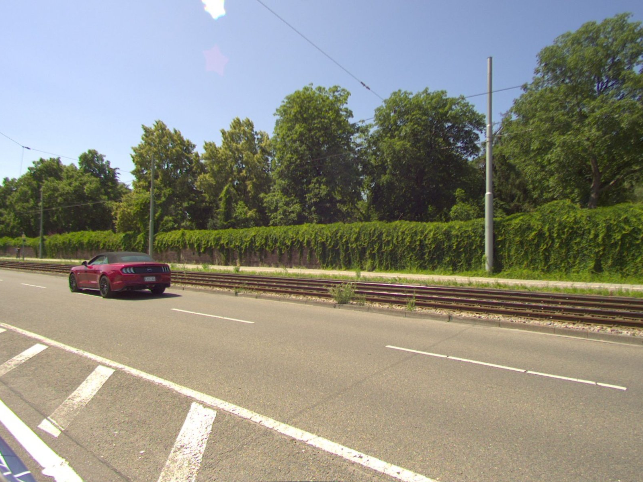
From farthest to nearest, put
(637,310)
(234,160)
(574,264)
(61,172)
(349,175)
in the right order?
(61,172), (234,160), (349,175), (574,264), (637,310)

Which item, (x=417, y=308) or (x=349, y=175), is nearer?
(x=417, y=308)

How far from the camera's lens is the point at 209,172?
147ft

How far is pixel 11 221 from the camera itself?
72.6m

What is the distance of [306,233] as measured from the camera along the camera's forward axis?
27176mm

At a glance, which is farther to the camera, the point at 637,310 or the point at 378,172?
the point at 378,172

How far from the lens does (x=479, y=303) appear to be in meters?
11.4

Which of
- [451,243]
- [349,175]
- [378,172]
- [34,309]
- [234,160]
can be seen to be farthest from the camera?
[234,160]

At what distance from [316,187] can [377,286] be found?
14.2 meters

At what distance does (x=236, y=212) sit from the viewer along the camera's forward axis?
124 ft

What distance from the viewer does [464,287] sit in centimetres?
1562

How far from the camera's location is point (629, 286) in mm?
15096

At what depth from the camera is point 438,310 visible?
1025cm

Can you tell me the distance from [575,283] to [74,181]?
65733 millimetres

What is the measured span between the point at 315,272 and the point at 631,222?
15373mm

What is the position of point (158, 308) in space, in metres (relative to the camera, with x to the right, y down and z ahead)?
(-4.07, 1.63, 9.88)

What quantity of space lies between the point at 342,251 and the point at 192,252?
1623 cm

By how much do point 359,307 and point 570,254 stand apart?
12.6 meters

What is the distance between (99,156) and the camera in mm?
68539

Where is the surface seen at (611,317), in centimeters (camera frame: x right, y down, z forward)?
(665, 171, 946)

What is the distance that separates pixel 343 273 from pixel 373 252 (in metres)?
2.30

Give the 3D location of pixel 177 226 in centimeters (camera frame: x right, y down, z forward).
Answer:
(-1490, -149, 4104)
